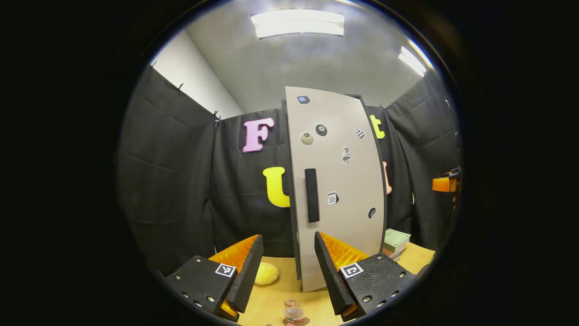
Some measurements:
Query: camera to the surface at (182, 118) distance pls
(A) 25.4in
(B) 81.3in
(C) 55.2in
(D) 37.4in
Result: D
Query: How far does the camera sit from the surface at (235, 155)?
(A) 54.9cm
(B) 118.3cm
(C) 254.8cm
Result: B
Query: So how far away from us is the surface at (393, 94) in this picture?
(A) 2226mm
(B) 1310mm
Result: A
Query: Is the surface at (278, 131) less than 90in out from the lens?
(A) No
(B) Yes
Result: B
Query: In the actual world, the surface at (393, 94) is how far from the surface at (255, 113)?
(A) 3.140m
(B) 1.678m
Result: A
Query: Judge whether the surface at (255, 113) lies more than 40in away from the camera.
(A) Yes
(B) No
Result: A
